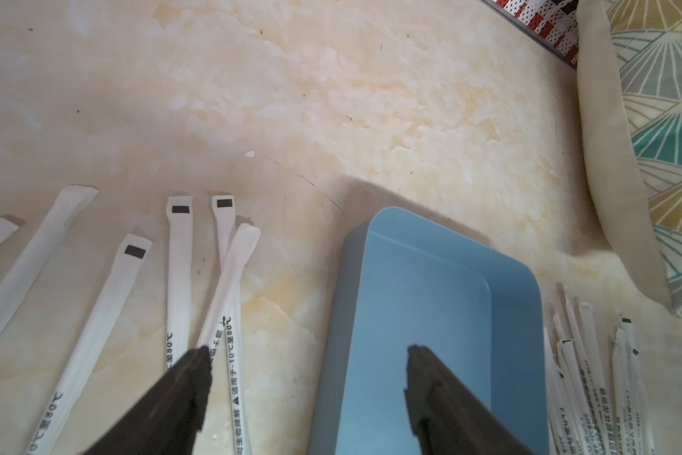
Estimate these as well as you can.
> teleop check: sideways distance from claw to the slate-blue tray at (428, 289)?
A. right: 0.10 m
B. left: 0.10 m
A.
> Give the along-axis distance from the fingertip plane to the slate-blue tray at (428, 289).
A. 0.21 m
B. 0.07 m
C. 0.12 m
C.
